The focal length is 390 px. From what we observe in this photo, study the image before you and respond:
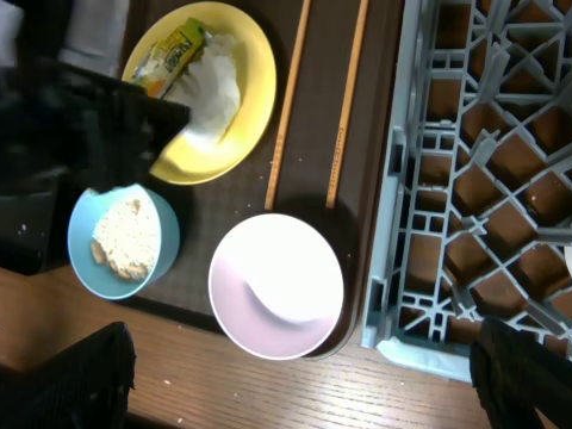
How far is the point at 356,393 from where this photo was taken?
34.1 centimetres

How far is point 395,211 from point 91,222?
330 mm

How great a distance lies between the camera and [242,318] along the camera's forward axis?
34.9 centimetres

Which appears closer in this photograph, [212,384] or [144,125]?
[144,125]

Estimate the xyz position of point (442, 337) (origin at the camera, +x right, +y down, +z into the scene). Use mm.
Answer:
(126, 99, 305)

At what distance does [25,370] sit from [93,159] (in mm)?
381

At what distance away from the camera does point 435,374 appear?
29.5 cm

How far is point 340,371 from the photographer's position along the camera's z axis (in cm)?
34.8

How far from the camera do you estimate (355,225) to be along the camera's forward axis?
1.121 ft

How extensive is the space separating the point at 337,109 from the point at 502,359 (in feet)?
0.981

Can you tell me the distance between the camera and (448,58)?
30.7cm

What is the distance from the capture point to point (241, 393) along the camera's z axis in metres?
0.382

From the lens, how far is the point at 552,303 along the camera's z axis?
0.284m

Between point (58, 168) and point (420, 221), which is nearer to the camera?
point (58, 168)

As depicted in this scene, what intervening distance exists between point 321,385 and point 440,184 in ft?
0.685

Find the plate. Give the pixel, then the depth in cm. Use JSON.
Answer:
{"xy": [231, 131], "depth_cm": 39.1}

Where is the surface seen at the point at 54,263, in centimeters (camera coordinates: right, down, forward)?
(-25.9, 5.5, 43.7)

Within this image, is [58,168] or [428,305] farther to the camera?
[428,305]
